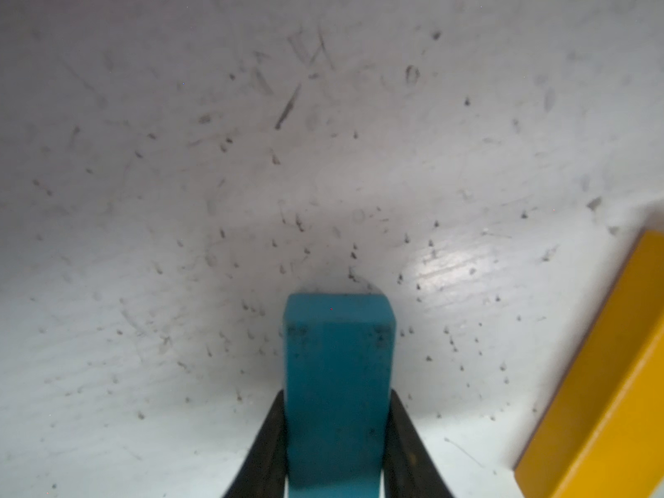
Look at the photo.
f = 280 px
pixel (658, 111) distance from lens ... 6.8 centimeters.
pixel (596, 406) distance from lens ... 8.1 centimeters.
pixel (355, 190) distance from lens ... 7.7 centimeters.
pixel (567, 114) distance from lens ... 6.9 centimeters.
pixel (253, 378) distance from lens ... 9.6 centimeters.
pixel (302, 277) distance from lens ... 8.5 centimeters.
